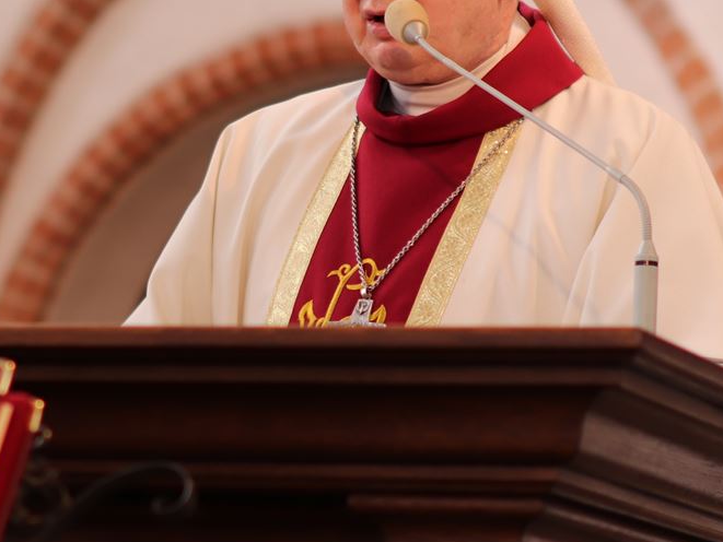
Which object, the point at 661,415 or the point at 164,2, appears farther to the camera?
the point at 164,2

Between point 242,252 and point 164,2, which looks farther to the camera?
point 164,2

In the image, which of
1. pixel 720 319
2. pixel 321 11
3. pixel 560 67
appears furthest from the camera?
pixel 321 11

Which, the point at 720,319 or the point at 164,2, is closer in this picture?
the point at 720,319

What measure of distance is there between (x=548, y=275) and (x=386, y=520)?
1796 mm

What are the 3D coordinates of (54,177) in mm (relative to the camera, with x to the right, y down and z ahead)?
(-973, -296, 14650)

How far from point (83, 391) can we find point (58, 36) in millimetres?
11564

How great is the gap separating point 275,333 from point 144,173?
466 inches

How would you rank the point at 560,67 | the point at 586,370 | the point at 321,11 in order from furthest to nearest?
the point at 321,11, the point at 560,67, the point at 586,370

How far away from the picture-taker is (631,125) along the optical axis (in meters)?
5.13

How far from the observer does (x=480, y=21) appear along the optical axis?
5.40m

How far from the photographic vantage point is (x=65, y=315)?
1495 cm

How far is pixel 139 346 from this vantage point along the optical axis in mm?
3066

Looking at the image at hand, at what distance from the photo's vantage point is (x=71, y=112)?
14.7m

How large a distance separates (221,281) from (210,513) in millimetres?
2053

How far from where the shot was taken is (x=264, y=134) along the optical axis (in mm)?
5615

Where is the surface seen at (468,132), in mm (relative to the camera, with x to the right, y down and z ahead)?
(124, -160, 5375)

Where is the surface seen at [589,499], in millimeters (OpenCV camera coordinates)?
(154, 155, 3148)

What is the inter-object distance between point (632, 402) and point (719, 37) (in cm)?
1002

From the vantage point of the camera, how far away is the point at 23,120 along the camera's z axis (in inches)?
580

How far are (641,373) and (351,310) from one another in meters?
2.25

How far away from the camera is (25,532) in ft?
10.7

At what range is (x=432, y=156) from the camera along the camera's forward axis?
5.39m
